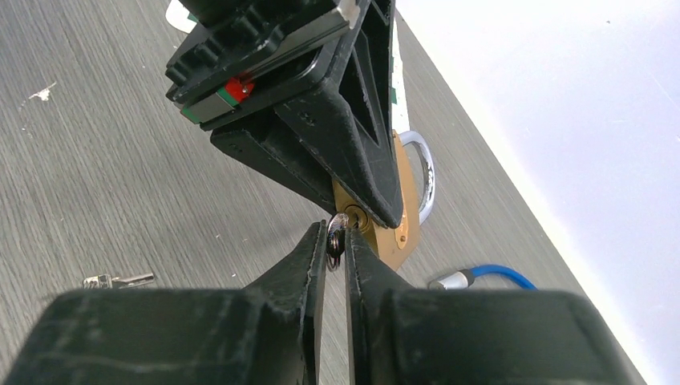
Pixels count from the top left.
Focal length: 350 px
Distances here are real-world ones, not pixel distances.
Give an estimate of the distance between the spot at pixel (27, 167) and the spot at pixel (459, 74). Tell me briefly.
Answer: The distance is about 64.6 cm.
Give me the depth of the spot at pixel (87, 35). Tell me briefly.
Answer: I'd say 30.0 cm.
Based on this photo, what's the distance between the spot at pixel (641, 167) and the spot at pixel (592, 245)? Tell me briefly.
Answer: Just about 14.6 cm.
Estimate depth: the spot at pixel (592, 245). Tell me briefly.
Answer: It's 58.4 cm away.
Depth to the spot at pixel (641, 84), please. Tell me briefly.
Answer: About 49.2 cm.
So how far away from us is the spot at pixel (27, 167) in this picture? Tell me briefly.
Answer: Somewhere near 23.3 cm.
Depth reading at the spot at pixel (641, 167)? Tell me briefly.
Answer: It's about 51.5 cm away.
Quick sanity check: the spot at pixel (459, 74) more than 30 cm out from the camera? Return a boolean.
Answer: true
